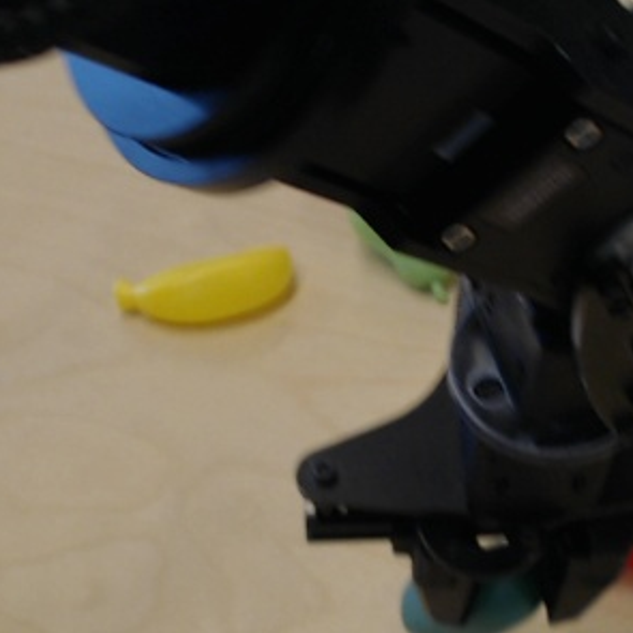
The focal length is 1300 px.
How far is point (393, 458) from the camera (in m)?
0.296
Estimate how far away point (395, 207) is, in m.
0.178
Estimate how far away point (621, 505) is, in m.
0.292
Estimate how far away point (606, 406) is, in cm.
22.8
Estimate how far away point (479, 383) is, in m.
0.253
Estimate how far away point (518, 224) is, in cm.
17.8
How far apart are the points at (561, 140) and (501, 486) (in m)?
0.123
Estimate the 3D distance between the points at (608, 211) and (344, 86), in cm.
6.1
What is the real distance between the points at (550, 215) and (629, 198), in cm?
1.2
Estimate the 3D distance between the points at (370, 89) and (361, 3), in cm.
2.5
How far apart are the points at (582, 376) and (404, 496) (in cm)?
7.0
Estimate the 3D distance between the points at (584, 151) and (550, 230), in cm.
1.6
